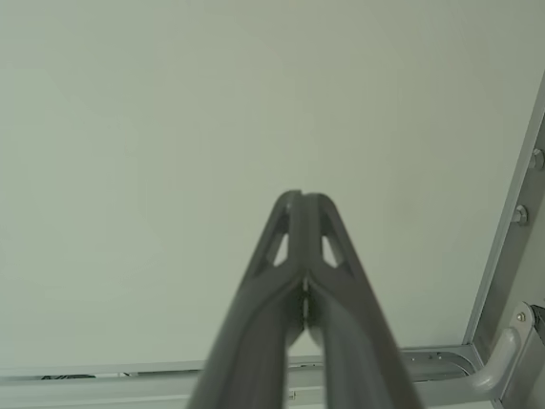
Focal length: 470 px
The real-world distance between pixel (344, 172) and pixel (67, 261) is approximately 46 cm.
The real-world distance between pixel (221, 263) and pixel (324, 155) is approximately 26 cm.
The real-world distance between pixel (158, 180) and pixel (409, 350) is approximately 60 cm.
